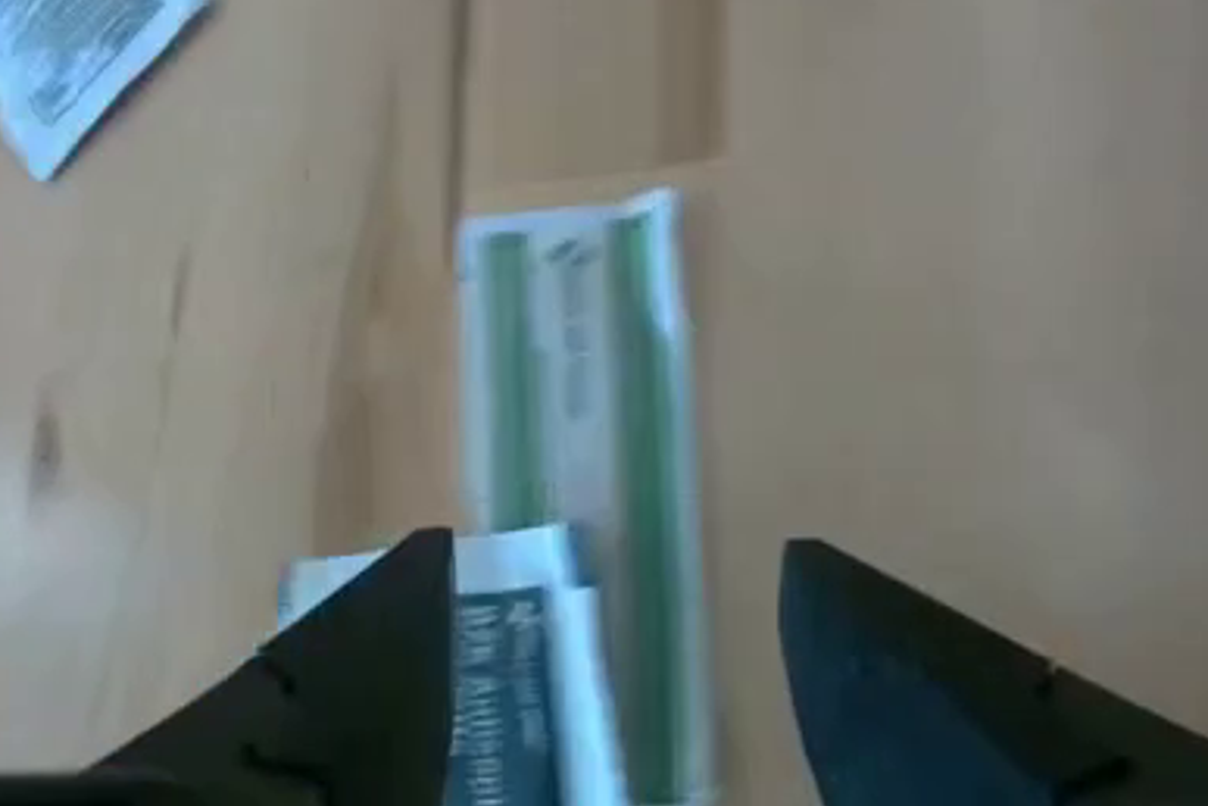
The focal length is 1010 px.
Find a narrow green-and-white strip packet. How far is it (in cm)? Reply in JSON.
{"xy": [572, 313], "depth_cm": 15.5}
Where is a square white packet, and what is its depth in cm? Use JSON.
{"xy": [67, 4], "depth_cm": 20.7}
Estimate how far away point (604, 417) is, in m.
0.150
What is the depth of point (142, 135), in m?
0.195
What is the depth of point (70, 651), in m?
0.178
